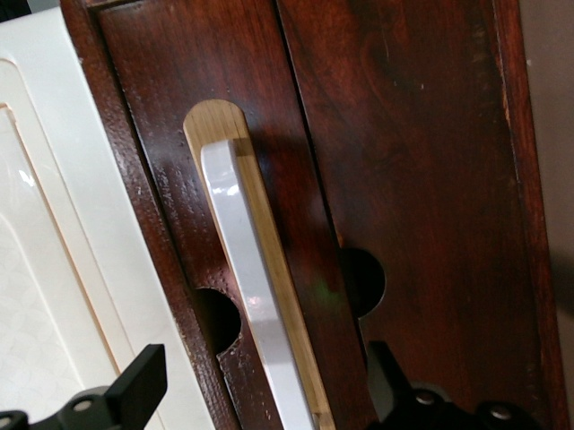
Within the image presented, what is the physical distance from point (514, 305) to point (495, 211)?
5.6 cm

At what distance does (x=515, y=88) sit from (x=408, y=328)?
135 mm

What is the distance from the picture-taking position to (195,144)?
166 mm

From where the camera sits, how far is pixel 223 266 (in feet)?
0.602

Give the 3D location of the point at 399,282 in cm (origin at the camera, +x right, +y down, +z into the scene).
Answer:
(5.9, 3.4, 18.8)

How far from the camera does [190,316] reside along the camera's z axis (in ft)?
0.617

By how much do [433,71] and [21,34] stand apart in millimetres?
190

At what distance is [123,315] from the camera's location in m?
0.188

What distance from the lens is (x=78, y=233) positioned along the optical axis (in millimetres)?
177

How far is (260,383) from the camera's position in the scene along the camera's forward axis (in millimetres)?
200

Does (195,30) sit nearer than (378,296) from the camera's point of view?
Yes

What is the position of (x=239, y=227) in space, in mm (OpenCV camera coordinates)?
(-21, 3, 146)

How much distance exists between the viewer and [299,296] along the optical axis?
188 mm

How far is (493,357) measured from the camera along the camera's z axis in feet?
0.658

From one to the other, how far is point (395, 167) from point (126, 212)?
0.138m
